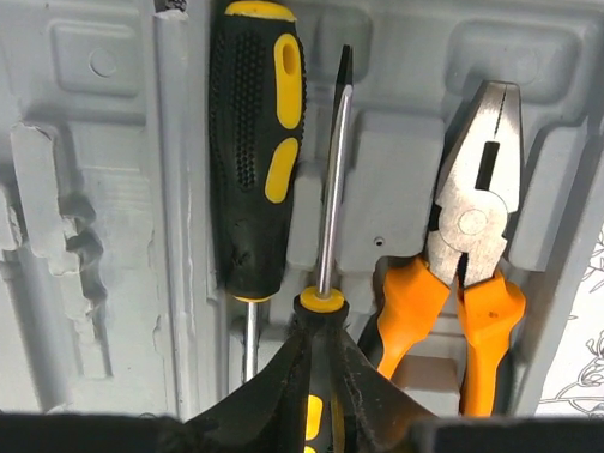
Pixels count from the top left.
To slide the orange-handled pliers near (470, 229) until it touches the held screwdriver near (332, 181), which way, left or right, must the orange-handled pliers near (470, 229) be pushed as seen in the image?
left
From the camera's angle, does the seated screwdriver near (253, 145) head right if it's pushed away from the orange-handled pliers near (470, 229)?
no
